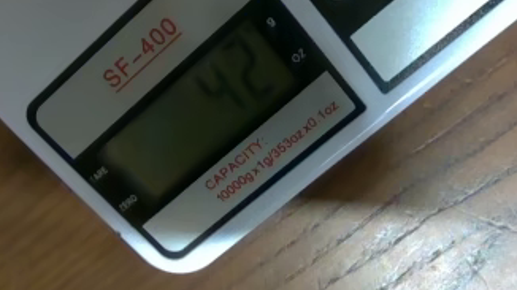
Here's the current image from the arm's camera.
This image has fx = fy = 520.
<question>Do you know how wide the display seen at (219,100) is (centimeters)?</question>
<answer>The display seen at (219,100) measures 2.2 cm across.</answer>
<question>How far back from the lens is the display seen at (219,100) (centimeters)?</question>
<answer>The estimated depth of the display seen at (219,100) from the camera is 12.9 cm.</answer>
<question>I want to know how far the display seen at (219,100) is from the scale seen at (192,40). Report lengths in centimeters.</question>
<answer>The actual distance between the display seen at (219,100) and the scale seen at (192,40) is close to 1.6 cm.</answer>
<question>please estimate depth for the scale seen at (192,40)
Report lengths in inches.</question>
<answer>The camera is separated from the scale seen at (192,40) by 4.9 in.</answer>
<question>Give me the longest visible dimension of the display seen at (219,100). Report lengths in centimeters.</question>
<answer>At its longest, the display seen at (219,100) measures roughly 5.1 cm.</answer>
